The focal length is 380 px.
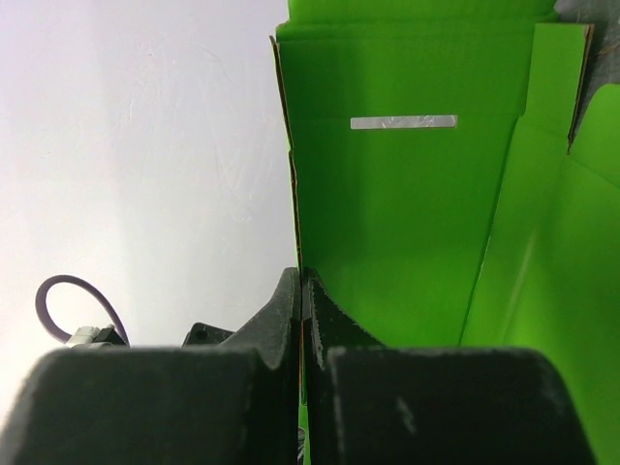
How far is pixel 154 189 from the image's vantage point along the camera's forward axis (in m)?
0.708

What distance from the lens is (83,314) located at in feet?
2.477

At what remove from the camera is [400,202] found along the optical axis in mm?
157

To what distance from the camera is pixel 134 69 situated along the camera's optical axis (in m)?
0.665

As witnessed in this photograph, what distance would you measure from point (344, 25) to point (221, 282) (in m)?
0.668

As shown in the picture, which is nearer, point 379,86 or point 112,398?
point 112,398

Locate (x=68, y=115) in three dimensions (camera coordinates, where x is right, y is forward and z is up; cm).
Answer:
(-43.2, 67.5, 21.1)

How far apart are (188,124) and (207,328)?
1.717 feet

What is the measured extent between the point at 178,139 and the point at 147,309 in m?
0.340

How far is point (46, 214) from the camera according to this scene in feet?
2.323

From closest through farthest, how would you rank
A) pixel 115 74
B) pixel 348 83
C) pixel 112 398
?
pixel 112 398 → pixel 348 83 → pixel 115 74

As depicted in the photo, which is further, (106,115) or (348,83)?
(106,115)

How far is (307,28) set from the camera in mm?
129

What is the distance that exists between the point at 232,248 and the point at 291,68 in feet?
2.054

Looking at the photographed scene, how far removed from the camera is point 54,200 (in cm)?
70.3

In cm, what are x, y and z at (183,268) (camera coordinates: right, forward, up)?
(-24.4, 73.9, -7.0)

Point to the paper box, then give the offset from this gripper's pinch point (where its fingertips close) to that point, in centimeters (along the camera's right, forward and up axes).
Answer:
(387, 214), offset (3.5, 0.9, 2.6)

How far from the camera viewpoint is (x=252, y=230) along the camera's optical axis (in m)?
0.732
